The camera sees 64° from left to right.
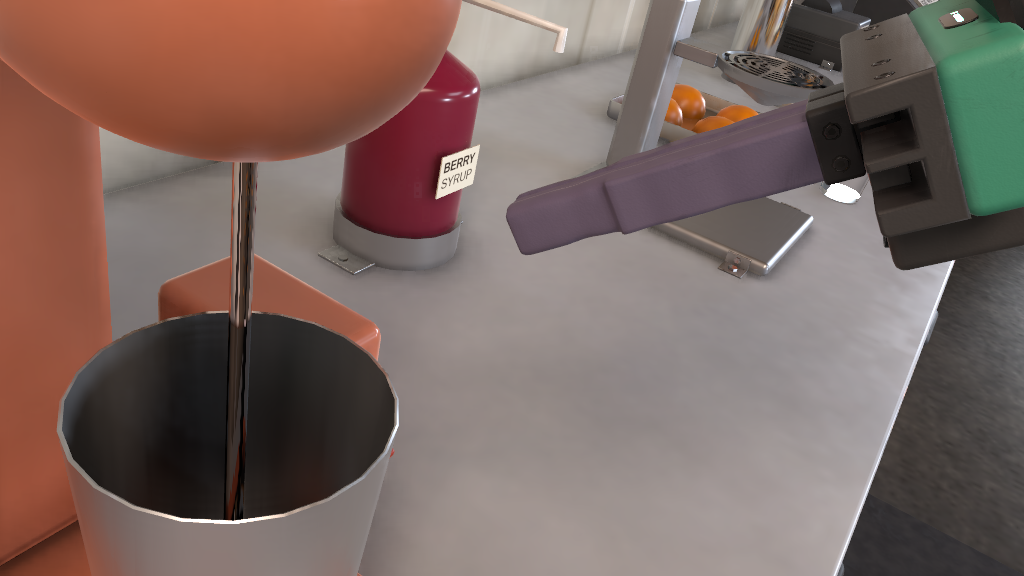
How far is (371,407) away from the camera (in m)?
0.278

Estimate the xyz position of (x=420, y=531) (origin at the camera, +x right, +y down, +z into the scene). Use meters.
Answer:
(-0.050, 0.132, 0.444)

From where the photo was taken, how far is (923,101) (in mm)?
188

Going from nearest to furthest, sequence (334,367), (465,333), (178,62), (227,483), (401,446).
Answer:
1. (178,62)
2. (227,483)
3. (334,367)
4. (401,446)
5. (465,333)

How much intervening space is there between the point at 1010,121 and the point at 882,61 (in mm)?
35

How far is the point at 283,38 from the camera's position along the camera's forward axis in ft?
0.483

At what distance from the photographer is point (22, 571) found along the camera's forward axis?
35.1cm

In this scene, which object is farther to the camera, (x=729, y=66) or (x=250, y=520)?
(x=729, y=66)

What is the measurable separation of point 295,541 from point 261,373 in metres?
0.089

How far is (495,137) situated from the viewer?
97.3 centimetres

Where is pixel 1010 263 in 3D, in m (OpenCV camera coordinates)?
(2.096, -0.103, 3.447)

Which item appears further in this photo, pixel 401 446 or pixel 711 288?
pixel 711 288

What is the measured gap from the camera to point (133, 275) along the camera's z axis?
593 millimetres

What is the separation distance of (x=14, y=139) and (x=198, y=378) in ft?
0.321

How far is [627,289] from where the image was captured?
0.720m

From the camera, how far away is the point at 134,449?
0.279 m

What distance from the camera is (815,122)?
22.2 centimetres

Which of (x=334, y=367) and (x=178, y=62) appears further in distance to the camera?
(x=334, y=367)

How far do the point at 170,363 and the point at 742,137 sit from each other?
19.9 cm

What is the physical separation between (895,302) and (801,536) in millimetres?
390

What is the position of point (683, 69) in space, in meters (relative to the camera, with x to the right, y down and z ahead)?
(0.301, -0.383, 1.437)

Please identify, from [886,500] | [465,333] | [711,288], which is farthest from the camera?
[886,500]

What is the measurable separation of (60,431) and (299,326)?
8.5cm
